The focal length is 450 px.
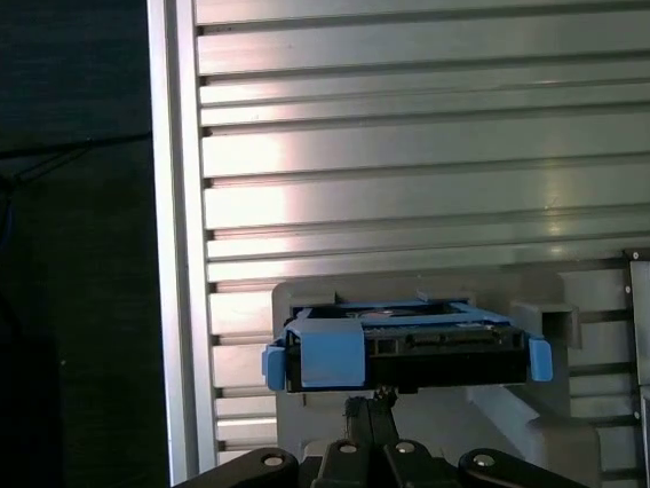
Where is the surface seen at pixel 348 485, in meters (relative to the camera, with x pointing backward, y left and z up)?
(-0.092, -0.005, -0.049)

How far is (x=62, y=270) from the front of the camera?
1199 mm

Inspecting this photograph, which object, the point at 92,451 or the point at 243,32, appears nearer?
the point at 243,32

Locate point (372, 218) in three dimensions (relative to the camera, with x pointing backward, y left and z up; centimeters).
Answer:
(-34.3, -3.6, 2.0)

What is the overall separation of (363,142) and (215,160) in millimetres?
114

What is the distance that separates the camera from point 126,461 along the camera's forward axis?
1171 millimetres

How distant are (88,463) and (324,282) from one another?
115.8cm

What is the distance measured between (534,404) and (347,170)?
0.203 m

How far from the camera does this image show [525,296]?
1.094ft

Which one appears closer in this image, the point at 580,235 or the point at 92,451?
the point at 580,235

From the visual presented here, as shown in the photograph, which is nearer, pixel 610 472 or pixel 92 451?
pixel 610 472

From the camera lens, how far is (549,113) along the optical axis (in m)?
0.339

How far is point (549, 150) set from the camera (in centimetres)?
33.9

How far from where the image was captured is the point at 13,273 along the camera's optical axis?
1.205 m

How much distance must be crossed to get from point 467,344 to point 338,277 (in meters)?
0.165

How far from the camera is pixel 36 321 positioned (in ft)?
3.924

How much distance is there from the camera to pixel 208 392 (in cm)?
34.5
